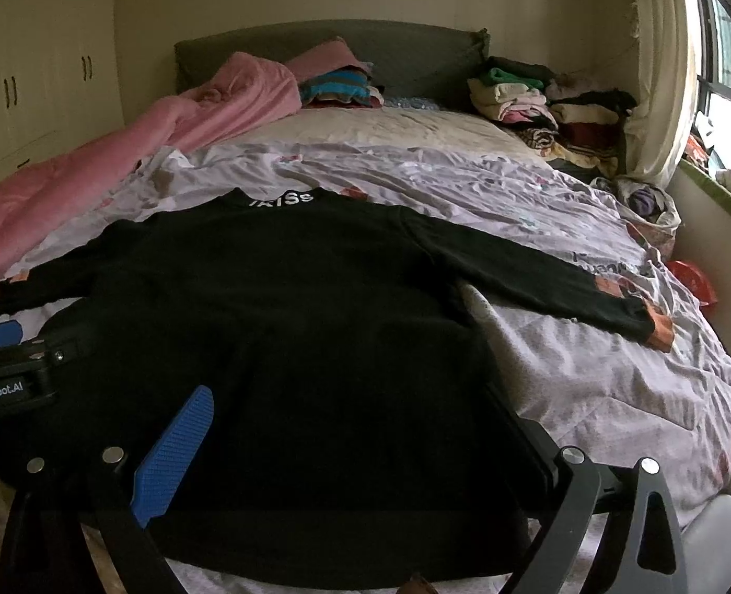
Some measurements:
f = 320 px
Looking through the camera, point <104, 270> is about 28.3 cm away.
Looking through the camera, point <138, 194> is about 54.0 cm away.
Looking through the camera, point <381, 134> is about 97.1 cm away.
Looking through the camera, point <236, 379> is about 20.5 cm away.
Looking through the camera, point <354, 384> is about 21.2 cm away.
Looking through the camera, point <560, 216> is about 50.0 cm away.
